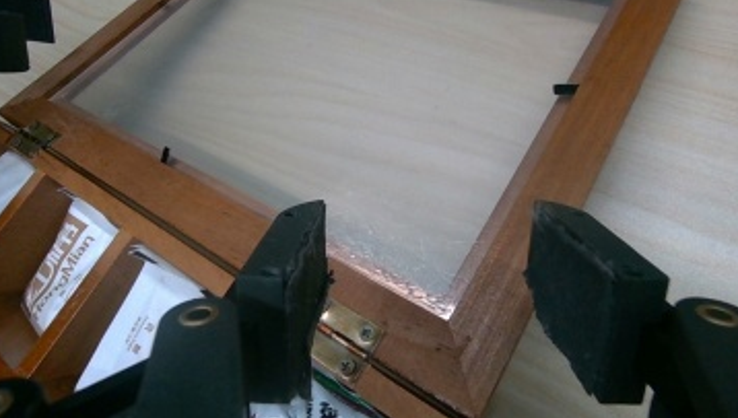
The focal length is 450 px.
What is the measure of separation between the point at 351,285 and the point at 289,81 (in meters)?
0.143

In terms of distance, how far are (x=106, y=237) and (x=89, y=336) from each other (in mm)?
43

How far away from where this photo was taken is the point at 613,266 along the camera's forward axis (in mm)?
68

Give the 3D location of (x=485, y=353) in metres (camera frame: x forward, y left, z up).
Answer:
(0.110, -0.029, -0.036)

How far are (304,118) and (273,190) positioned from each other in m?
0.040

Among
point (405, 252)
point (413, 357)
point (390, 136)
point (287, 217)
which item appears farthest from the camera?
point (390, 136)

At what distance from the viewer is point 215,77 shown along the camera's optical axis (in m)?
0.254

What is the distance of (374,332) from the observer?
4.67 inches

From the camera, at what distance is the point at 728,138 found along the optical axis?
0.154 meters

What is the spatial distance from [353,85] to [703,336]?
0.613ft

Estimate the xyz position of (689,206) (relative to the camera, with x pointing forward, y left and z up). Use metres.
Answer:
(0.150, -0.112, 0.001)

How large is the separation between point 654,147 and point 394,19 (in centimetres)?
13.7

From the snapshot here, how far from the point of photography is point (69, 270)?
0.605ft

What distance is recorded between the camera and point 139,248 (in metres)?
0.157

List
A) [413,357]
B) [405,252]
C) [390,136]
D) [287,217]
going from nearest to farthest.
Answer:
[287,217]
[413,357]
[405,252]
[390,136]

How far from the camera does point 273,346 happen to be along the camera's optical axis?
71mm

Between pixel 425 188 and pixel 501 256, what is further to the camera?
pixel 425 188

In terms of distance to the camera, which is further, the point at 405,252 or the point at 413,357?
the point at 405,252

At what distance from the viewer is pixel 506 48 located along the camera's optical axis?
0.200 m

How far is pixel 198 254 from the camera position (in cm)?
14.5

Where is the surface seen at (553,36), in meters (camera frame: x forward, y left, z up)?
(0.194, -0.082, 0.077)
